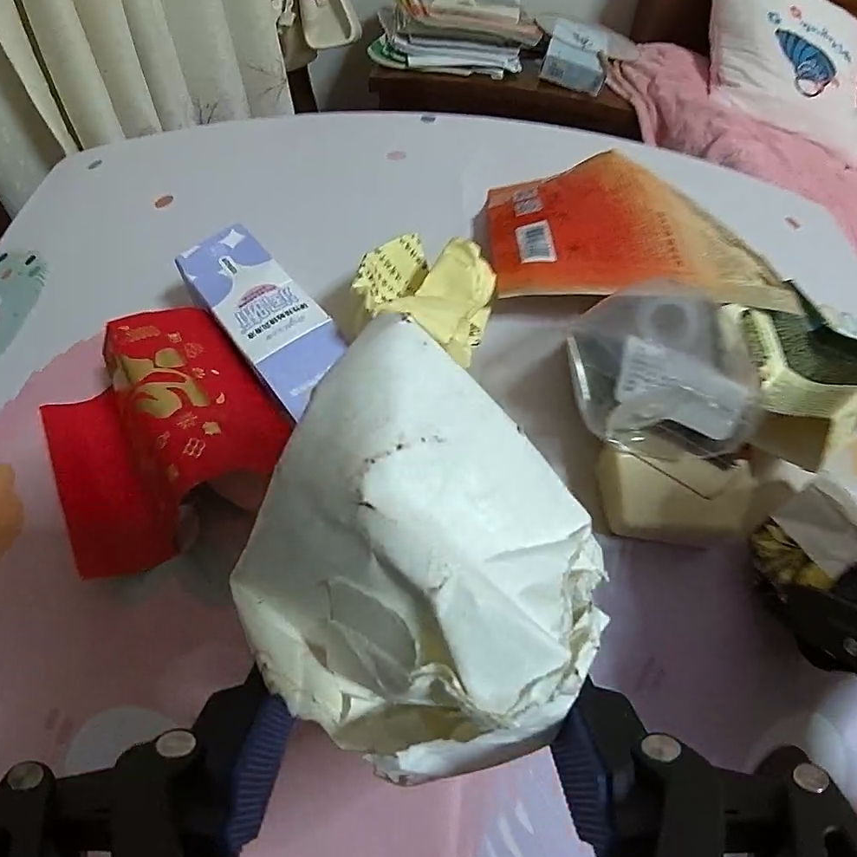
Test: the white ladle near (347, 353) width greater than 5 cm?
The camera can't see the white ladle from here.
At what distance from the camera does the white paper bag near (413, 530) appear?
8.2 cm.
